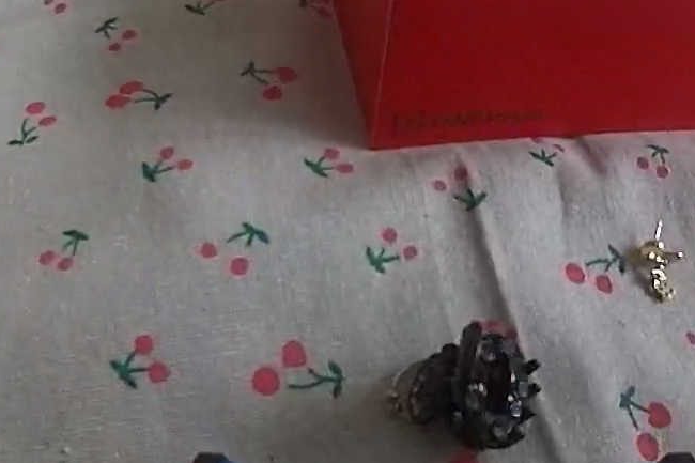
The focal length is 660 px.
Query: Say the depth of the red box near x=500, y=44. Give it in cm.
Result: That's 14 cm.
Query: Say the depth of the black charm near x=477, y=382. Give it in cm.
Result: That's 12 cm.
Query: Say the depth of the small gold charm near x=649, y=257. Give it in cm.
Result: That's 16 cm.
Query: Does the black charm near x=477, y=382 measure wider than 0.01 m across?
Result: yes
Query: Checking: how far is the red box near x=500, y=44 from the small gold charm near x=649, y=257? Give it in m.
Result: Just about 0.06 m.
